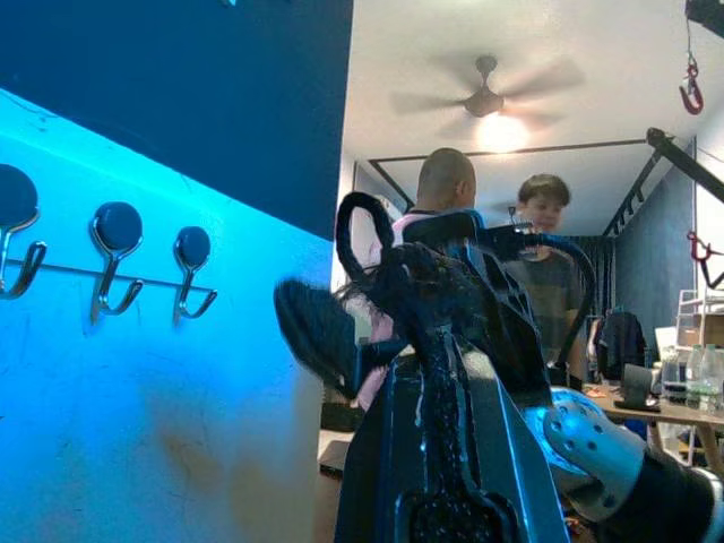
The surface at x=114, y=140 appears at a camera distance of 18.9 cm.
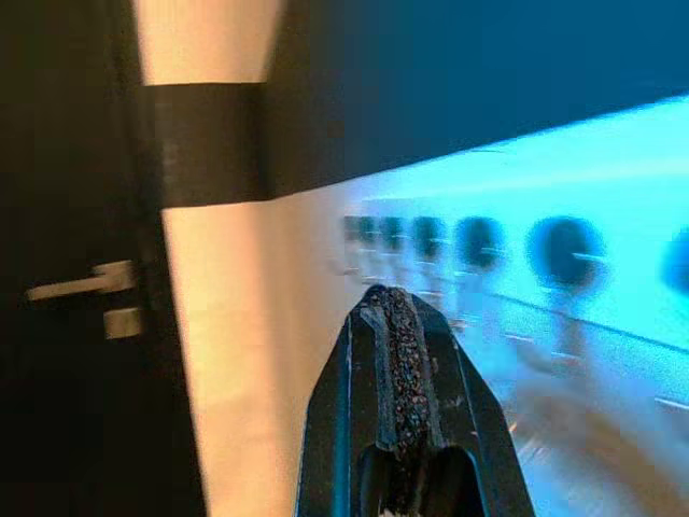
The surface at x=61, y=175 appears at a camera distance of 80.9 cm.
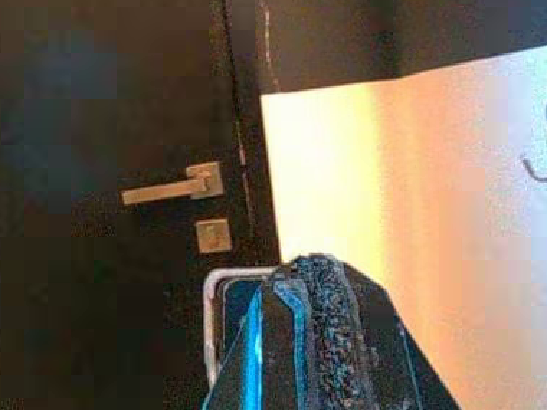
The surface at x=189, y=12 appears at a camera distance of 87.9 cm.
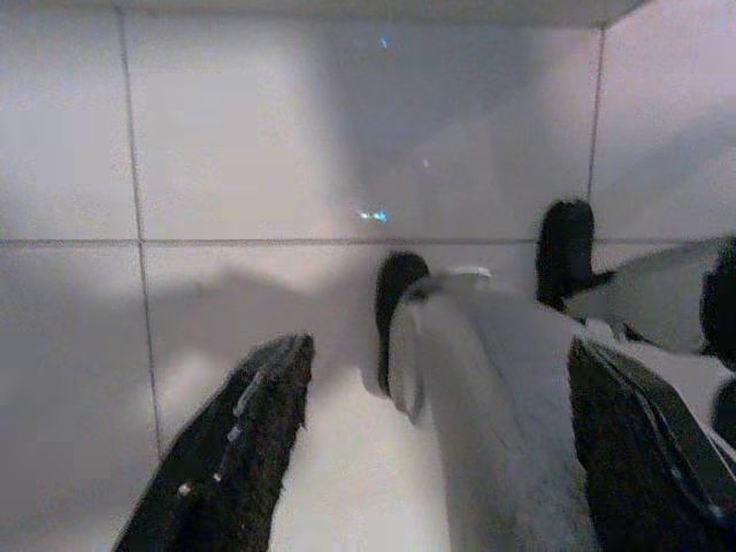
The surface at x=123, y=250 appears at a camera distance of 57.1 cm.
